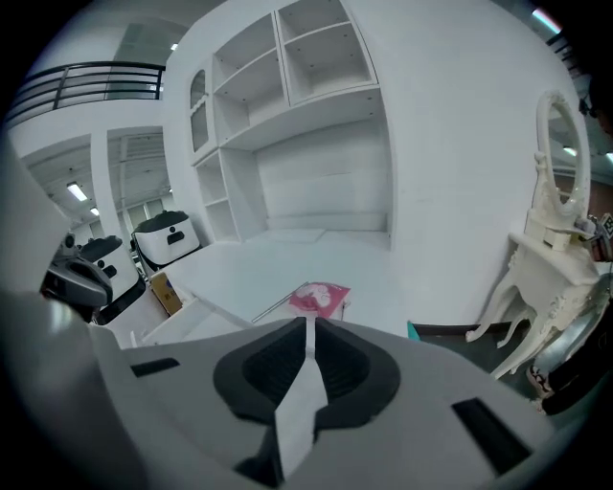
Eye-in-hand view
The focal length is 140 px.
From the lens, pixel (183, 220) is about 1089 mm away.
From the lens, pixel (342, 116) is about 454 mm away.
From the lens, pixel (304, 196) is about 746 mm away.
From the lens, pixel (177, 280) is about 447 mm away.
